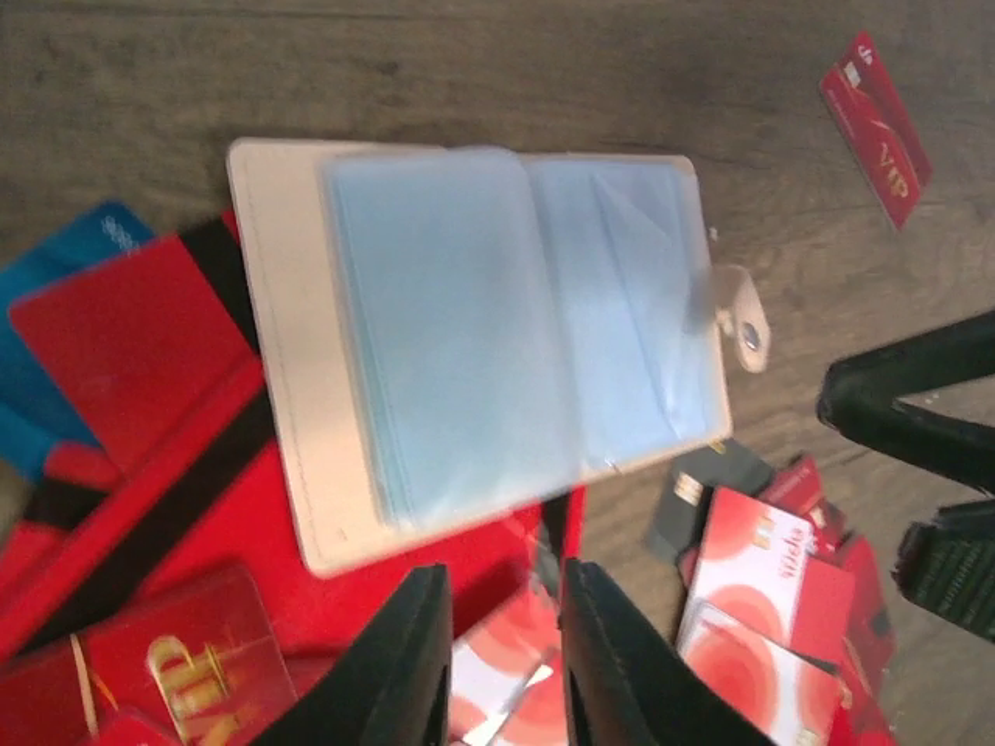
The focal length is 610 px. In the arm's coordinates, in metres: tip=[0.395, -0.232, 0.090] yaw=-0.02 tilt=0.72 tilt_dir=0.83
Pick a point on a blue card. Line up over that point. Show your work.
Blue card: at (39, 418)
Spot straight below the gripper: (376, 538)
Gap right in the picture ~ -0.071 m
Gap up in the picture ~ 0.030 m
Picture right, in the arm's axes = (cos(yaw), sin(yaw)) = (cos(-0.02), sin(-0.02)) = (1.000, -0.020)
Picture up, in the arm's axes = (-sin(yaw), cos(yaw)) = (0.020, 1.000)
Move = gap right * picture right + gap up * picture up = -0.071 * (1.000, -0.020) + 0.030 * (0.020, 1.000) = (-0.070, 0.031) m
New position = tip + move = (0.395, -0.232) + (-0.070, 0.031) = (0.325, -0.201) m
Distance to move = sqrt((-0.070)**2 + 0.031**2) = 0.077 m
Lined up before moving (within 0.02 m)? 0.077 >= 0.02, so no
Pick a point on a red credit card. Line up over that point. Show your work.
Red credit card: at (858, 89)
Spot straight below the gripper: (376, 538)
Gap right in the picture ~ 0.236 m
Gap up in the picture ~ 0.188 m
Picture right, in the arm's axes = (cos(yaw), sin(yaw)) = (cos(-0.02), sin(-0.02)) = (1.000, -0.020)
Picture up, in the arm's axes = (-sin(yaw), cos(yaw)) = (0.020, 1.000)
Move = gap right * picture right + gap up * picture up = 0.236 * (1.000, -0.020) + 0.188 * (0.020, 1.000) = (0.240, 0.183) m
New position = tip + move = (0.395, -0.232) + (0.240, 0.183) = (0.635, -0.049) m
Distance to move = sqrt(0.240**2 + 0.183**2) = 0.302 m
Lined up before moving (within 0.02 m)? 0.302 >= 0.02, so no
